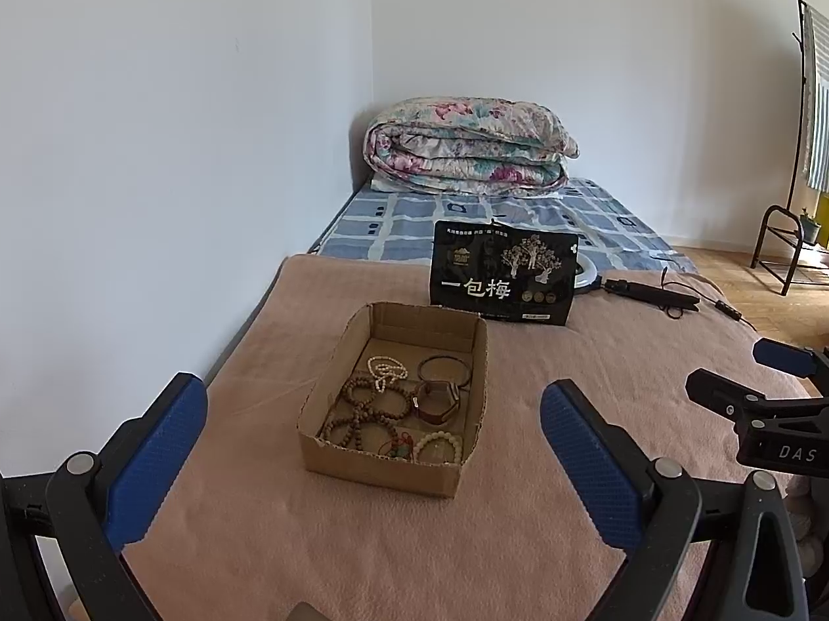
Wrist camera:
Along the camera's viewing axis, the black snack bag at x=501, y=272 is 610 mm out.
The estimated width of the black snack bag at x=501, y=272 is 145 mm.
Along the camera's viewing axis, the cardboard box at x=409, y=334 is 563 mm out.
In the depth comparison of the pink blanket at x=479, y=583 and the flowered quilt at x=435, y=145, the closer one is the pink blanket.
